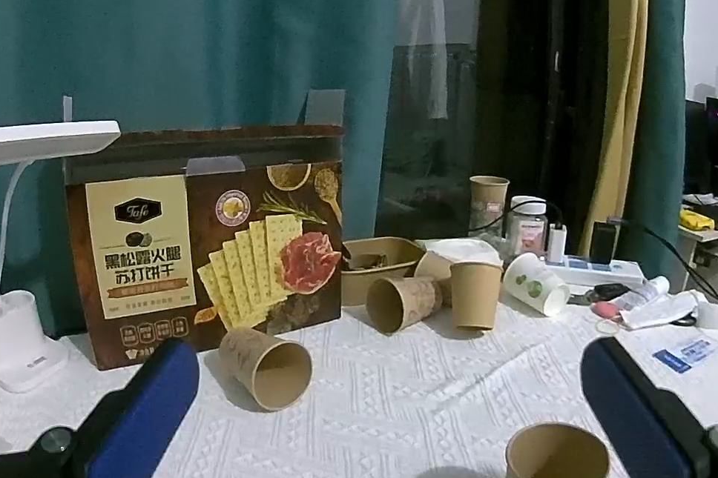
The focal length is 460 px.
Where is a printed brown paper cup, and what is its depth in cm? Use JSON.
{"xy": [394, 303], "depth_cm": 59.0}
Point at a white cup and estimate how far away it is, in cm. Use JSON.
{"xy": [531, 283], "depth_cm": 63.0}
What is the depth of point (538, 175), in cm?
132.6
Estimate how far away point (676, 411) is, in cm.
7.1
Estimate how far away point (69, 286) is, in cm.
49.6
